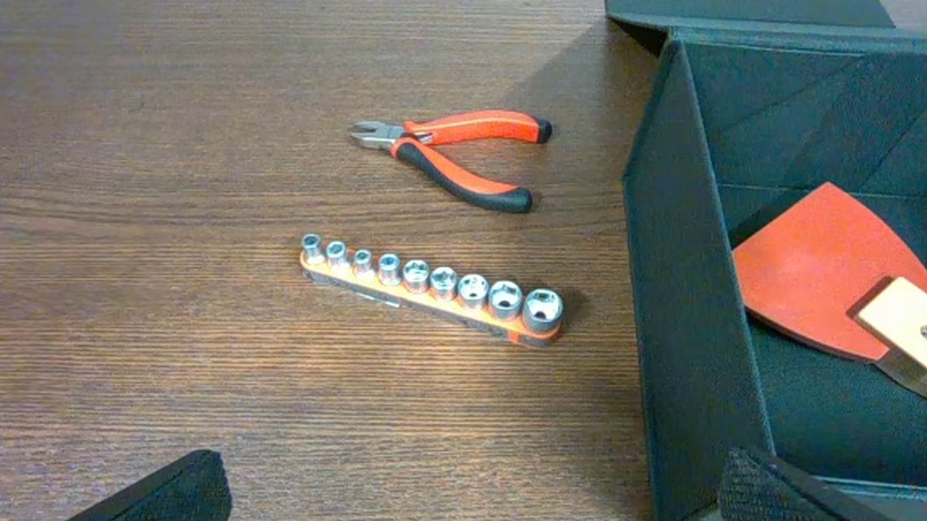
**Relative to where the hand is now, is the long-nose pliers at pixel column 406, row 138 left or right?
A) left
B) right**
A

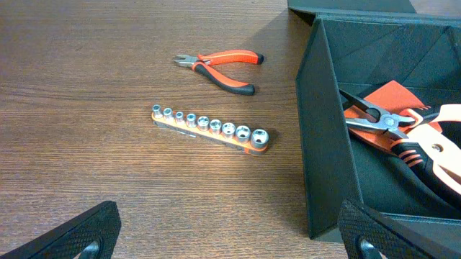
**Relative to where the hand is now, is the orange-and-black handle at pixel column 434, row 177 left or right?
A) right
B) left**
A

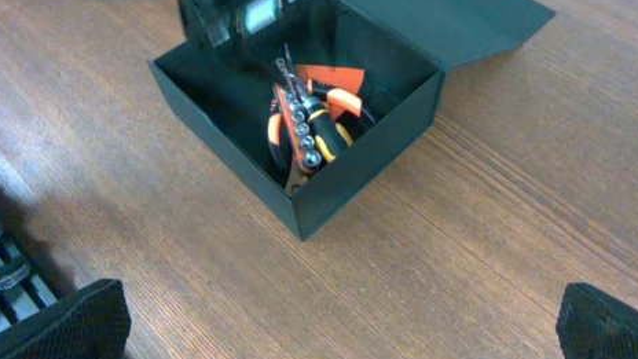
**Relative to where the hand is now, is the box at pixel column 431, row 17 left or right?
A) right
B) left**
A

